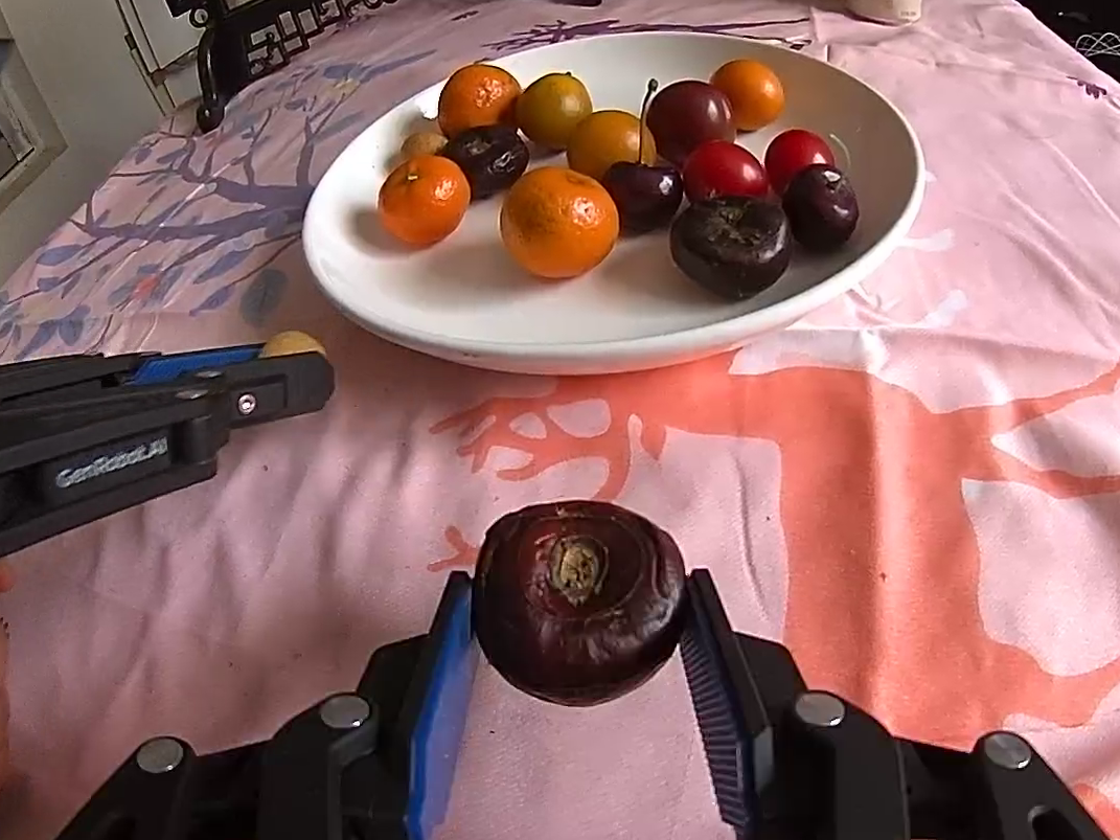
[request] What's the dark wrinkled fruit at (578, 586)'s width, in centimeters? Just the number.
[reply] 3.6
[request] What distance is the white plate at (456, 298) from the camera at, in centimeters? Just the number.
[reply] 23.3
